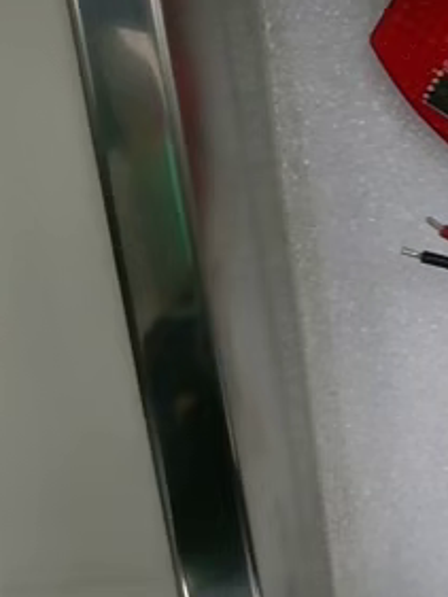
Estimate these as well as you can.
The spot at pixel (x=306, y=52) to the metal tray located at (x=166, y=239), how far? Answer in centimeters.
roughly 4.0 centimeters

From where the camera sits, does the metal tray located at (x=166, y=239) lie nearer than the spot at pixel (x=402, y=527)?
yes

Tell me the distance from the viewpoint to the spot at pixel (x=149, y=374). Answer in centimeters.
roughly 11.3 centimeters

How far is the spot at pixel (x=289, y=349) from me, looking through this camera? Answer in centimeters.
roughly 13.5 centimeters

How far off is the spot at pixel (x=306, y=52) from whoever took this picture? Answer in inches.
roughly 5.0 inches

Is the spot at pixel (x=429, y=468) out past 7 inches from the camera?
no

